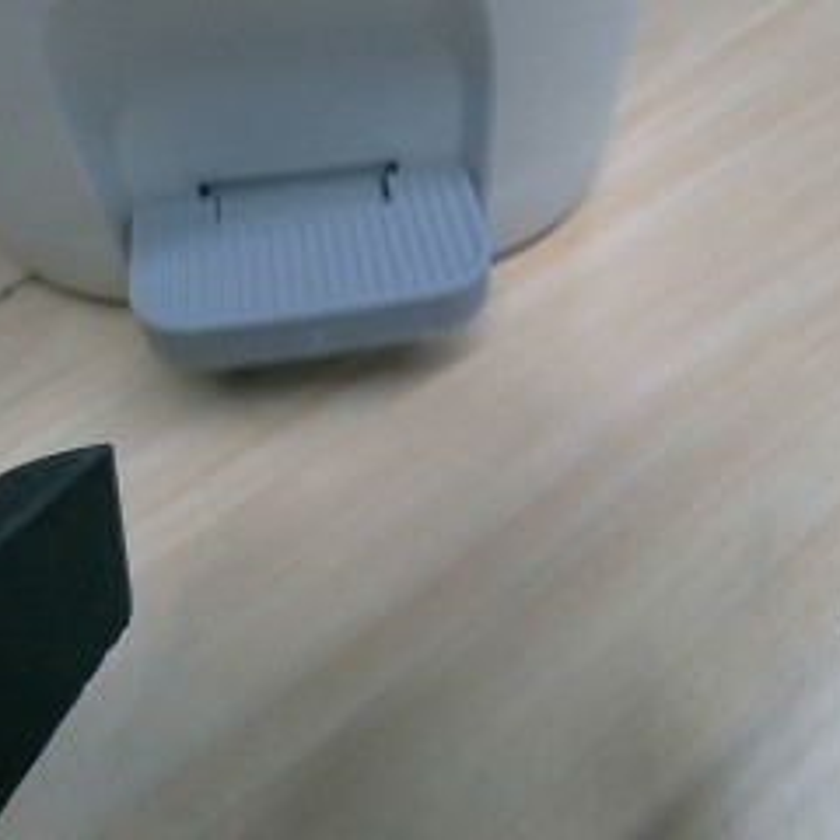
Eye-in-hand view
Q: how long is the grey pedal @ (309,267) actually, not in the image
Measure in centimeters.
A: approximately 6.6 cm
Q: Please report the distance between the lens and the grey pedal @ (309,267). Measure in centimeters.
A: approximately 14.2 cm
